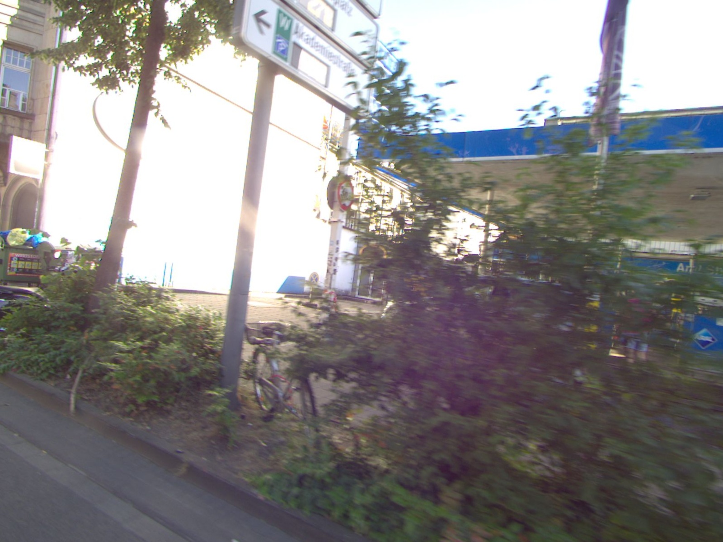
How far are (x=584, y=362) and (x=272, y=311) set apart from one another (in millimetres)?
13081

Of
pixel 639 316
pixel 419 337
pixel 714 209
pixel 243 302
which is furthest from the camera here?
pixel 714 209

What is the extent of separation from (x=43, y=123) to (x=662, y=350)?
17085mm

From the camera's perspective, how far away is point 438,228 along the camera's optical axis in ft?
10.2

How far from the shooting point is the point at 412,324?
262 cm

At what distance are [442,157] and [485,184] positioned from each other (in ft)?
0.95

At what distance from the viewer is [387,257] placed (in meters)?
3.09

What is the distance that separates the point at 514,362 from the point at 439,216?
3.97 feet

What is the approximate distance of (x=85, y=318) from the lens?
5.02 m

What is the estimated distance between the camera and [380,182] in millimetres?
3201

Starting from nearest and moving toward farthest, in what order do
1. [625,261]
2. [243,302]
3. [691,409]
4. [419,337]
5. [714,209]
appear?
[419,337] < [625,261] < [243,302] < [691,409] < [714,209]

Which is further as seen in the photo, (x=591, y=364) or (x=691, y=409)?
(x=691, y=409)

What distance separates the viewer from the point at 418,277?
3051mm

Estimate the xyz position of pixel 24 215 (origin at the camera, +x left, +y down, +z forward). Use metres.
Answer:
(11.62, -1.84, 15.32)

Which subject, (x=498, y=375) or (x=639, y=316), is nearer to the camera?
(x=639, y=316)

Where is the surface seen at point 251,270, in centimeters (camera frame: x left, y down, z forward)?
(105, -1, 422)

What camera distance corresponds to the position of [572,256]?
2.25 meters

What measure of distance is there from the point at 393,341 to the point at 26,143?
48.2 feet

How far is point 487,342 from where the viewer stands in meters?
3.17

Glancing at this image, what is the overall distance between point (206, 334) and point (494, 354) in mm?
3195

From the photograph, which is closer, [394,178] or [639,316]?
[639,316]

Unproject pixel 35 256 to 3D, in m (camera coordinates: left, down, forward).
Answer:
(8.97, -0.39, 12.19)

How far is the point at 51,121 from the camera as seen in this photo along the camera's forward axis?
13.7m
